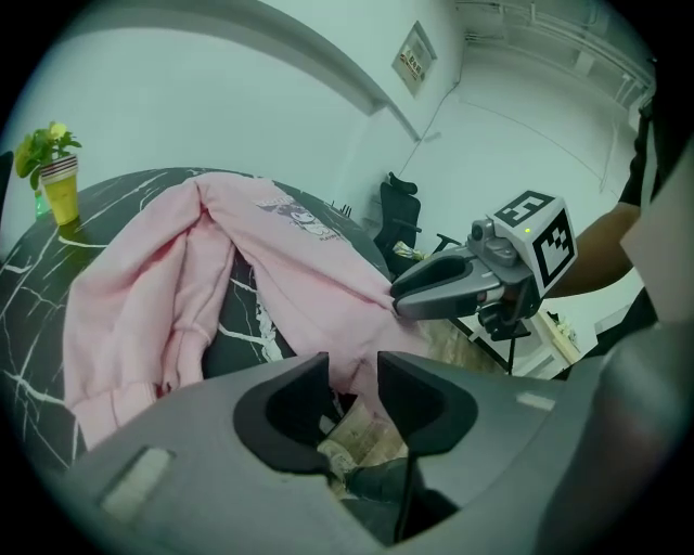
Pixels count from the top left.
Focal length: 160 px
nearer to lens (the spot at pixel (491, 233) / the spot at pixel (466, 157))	the spot at pixel (491, 233)
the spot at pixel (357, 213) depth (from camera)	156.6 cm
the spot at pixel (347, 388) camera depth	10.7 cm
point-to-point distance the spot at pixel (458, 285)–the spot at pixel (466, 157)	182.8 cm
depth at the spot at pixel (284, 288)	15.2 cm
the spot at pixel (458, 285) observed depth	13.8 cm
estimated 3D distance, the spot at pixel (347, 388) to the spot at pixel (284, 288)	10.4 cm
